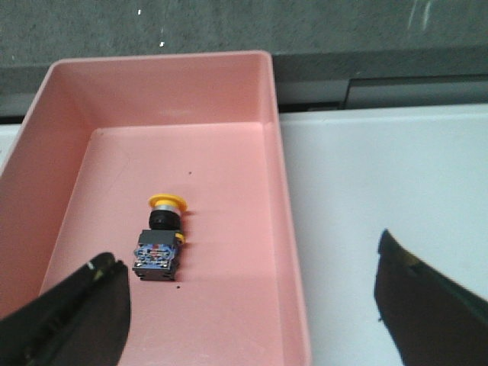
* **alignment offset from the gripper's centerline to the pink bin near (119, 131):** Left: 16.0 centimetres / down: 4.5 centimetres.
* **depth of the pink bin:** 47.4 centimetres.
